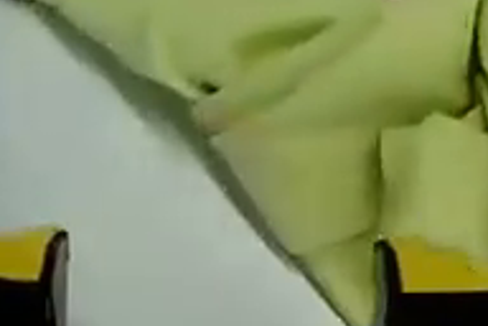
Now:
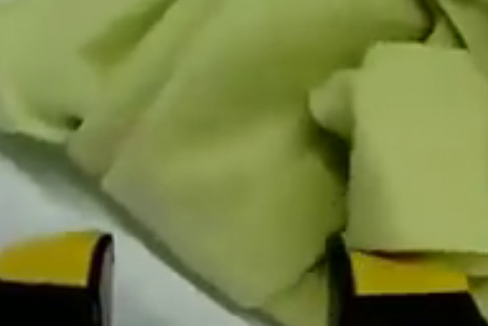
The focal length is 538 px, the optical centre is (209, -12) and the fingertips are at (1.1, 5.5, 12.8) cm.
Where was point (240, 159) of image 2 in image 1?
[326, 152]
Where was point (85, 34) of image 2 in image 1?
[242, 29]
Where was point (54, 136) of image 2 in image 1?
[190, 94]
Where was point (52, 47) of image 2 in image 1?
[204, 25]
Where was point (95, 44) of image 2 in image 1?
[248, 40]
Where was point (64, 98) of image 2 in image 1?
[209, 70]
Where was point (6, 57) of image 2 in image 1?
[161, 18]
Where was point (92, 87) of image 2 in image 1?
[233, 68]
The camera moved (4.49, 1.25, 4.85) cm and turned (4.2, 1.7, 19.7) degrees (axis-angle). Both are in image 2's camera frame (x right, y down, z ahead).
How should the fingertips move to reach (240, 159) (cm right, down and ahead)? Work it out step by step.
Same point in image 1: (326, 152)
Lens distortion: too large to triangulate
Depth ≈ 12.2 cm
Right of the camera = (x − centre x) × depth / focal length = (240 − 209) × 12.2 / 538 = 0.7 cm
Down from the camera = (y − centre y) × depth / focal length = (159 − (-12)) × 12.2 / 538 = 3.9 cm
From the fingertips = (right, down, depth) − fingertips = (0.7, 3.9, 12.2) − (1.1, 5.5, 12.8) = (-0.4, -1.6, -0.6) cm
Between the fingers? maybe
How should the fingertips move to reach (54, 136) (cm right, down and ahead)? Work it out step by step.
Same point in image 1: (190, 94)
Lens distortion: noticeable, but triangulation still works here
With the camera's turn undone = (190, 94) rotated by (-4.2, -1.7, -19.7) degrees = (218, 138)
Shift in x = 218 − 54 = 164 px
Pixels from centre = 218 − 209 = 9 px
Depth = (focal length × move right − pixels from centre × move ahead) / shift = (538 × 4.49 − 9 × 4.85) / 164 = (2415.62 − 43.65) / 164 = 2371.97 / 164 = 14.5 cm
Right of the camera ≈ -4.4 cm
Down from the camera ≈ 4.2 cm
From the fingertips = (right, down, depth) − fingertips = (-4.4, 4.2, 14.5) − (1.1, 5.5, 12.8) = (-5.5, -1.3, 1.7) cm
Between the fingers? no
